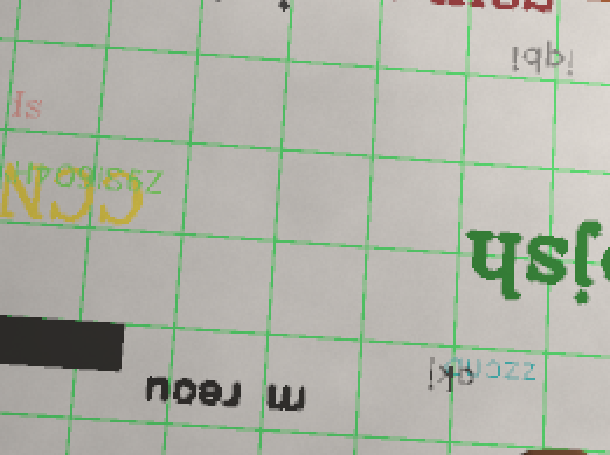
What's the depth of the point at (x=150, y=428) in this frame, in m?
0.288 meters.
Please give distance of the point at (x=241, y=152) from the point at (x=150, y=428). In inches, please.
I get 3.0 inches.
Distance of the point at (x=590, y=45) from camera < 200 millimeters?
no
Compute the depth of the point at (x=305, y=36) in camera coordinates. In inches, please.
About 11.7 inches.
